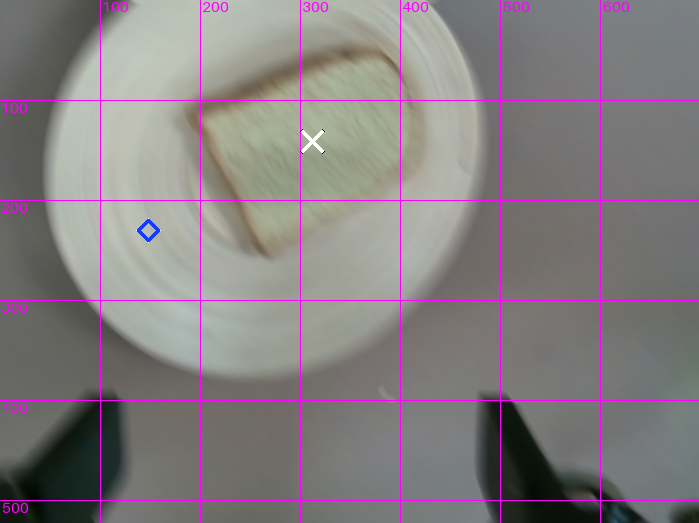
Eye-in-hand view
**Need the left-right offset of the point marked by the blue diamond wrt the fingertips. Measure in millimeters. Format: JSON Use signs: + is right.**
{"right_mm": -120}

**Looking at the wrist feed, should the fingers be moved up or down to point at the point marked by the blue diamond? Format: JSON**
{"answer": "up"}

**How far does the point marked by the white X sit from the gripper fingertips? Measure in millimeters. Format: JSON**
{"answer_mm": 277}

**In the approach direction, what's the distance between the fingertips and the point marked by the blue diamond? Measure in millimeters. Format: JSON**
{"answer_mm": 249}

